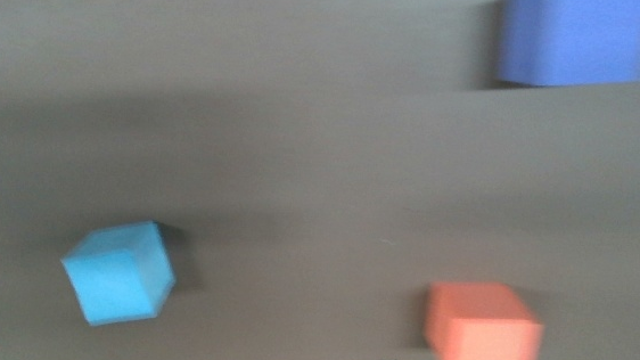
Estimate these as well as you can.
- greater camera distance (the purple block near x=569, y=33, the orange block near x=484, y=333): the orange block
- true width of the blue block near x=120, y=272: 8.2 centimetres
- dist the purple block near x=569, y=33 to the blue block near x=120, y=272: 35.0 centimetres
